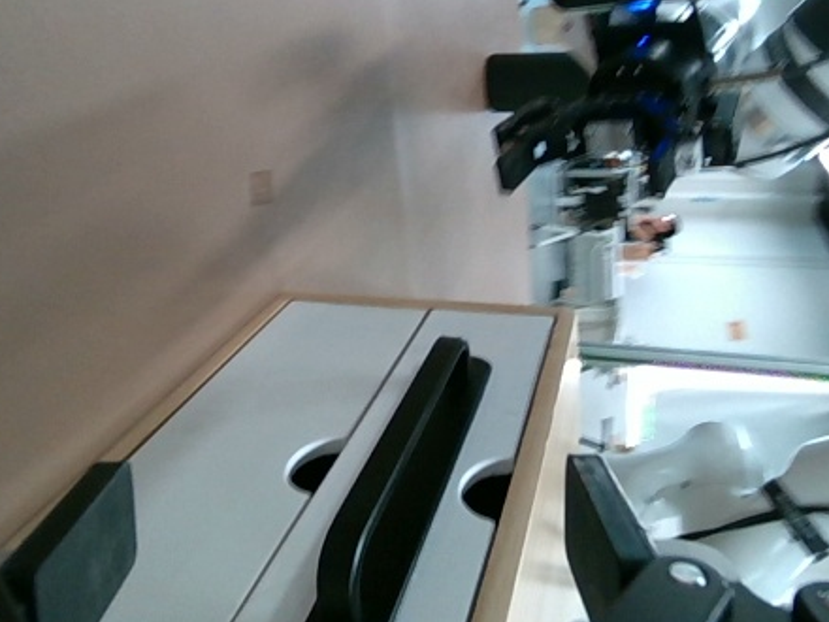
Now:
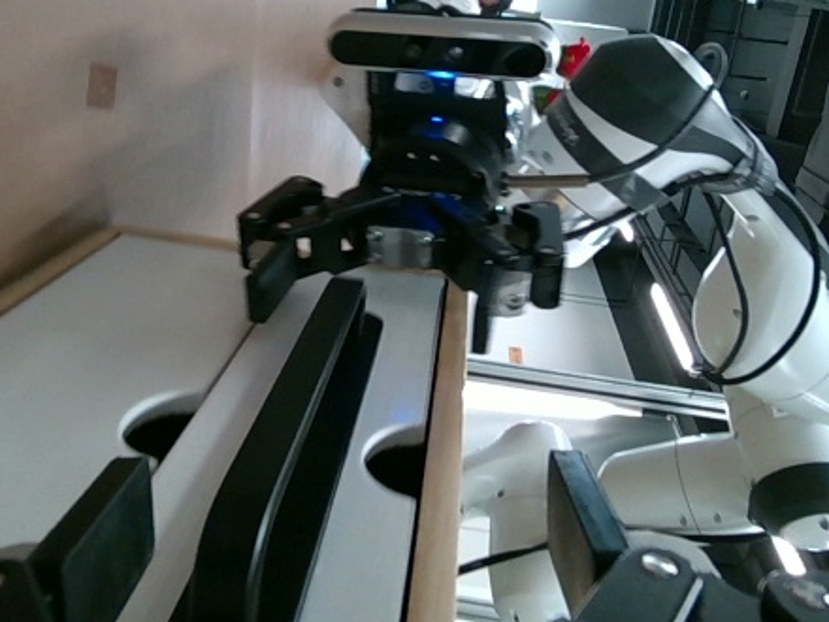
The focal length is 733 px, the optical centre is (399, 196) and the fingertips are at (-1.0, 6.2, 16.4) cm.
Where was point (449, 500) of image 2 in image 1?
[519, 522]
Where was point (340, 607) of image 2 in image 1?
[425, 606]
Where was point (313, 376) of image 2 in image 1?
[411, 424]
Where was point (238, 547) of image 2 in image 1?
[342, 565]
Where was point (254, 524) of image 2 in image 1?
[352, 549]
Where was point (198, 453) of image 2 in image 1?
[335, 490]
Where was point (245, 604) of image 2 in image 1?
[350, 609]
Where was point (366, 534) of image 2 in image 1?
[452, 551]
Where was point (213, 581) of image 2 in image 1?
[327, 589]
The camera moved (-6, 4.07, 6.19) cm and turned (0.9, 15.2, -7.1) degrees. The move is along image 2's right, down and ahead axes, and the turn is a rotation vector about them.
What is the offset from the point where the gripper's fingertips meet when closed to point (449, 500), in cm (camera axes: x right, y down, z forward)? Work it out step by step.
Match in image 1: (519, 522)
Lens distortion: small
Corrected for the turn = (519, 522) rotated by (-0.9, -15.2, 7.1) degrees = (282, 536)
Parallax in x = 282 − 449 = -167 px
Pixels from centre = 282 − 399 = -117 px
Depth = (focal length × move right − pixels from centre × move ahead) ÷ parallax = (733 × (-6) − (-117) × 6.19) ÷ (-167) = (-4398 − (-724.23)) ÷ (-167) = -3673.77 ÷ (-167) = 22.0 cm
Right of the camera = (x − centre x) × depth ÷ focal length = (449 − 399) × 22.0 ÷ 733 = 1.5 cm
Down from the camera = (y − centre y) × depth ÷ focal length = (500 − 196) × 22.0 ÷ 733 = 9.1 cm
From the fingertips = (right, down, depth) − fingertips = (1.5, 9.1, 22.0) − (-1.0, 6.2, 16.4) = (2.5, 2.9, 5.6) cm
Between the fingers? no
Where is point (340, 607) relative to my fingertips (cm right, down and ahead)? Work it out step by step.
Match in image 1: (425, 606)
Lens distortion: small
Corrected for the turn = (425, 606) rotated by (-0.9, -15.2, 7.1) degrees = (172, 624)
Parallax in x = 172 − 340 = -168 px
Pixels from centre = 172 − 399 = -227 px
Depth = (focal length × move right − pixels from centre × move ahead) ÷ parallax = (733 × (-6) − (-227) × 6.19) ÷ (-168) = (-4398 − (-1405.13)) ÷ (-168) = -2992.87 ÷ (-168) = 17.8 cm
Right of the camera = (x − centre x) × depth ÷ focal length = (340 − 399) × 17.8 ÷ 733 = -1.4 cm
Down from the camera = (y − centre y) × depth ÷ focal length = (607 − 196) × 17.8 ÷ 733 = 10.0 cm
From the fingertips = (right, down, depth) − fingertips = (-1.4, 10.0, 17.8) − (-1.0, 6.2, 16.4) = (-0.4, 3.8, 1.4) cm
Between the fingers? no
